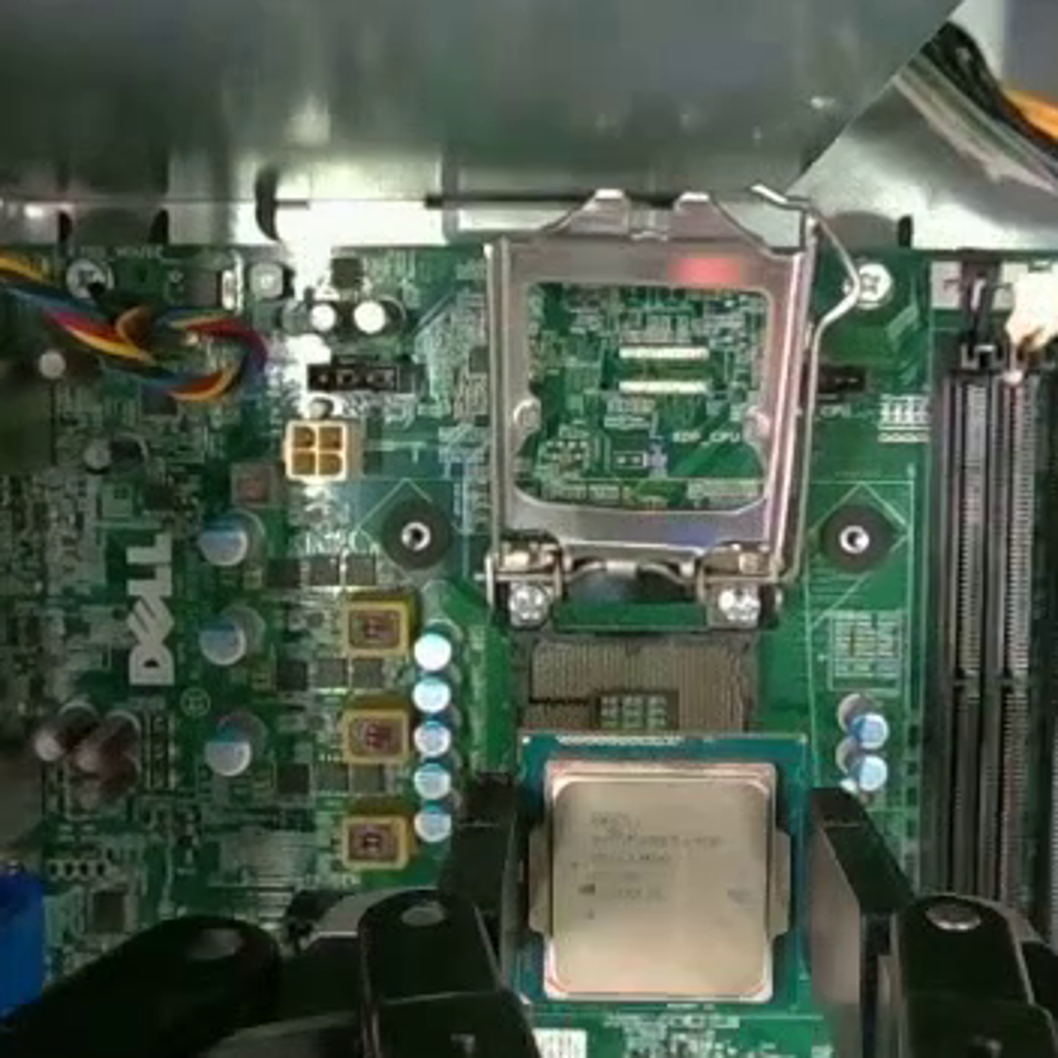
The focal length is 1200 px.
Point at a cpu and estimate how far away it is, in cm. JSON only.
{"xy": [656, 888], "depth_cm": 15.3}
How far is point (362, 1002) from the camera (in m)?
0.093
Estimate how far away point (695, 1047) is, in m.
0.210
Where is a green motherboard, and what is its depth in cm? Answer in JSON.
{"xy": [202, 611], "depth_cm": 20.6}
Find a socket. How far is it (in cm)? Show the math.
Location: (620, 674)
Edge pixels: (521, 682), (755, 682)
Size in the image = 755 − 521 = 234 px
Physical size ≈ 4.0 cm
Distance from the camera = focal length × physical size / size in the image = 1200 × 4.0 / 234 = 20.5 cm
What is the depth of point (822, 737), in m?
0.207
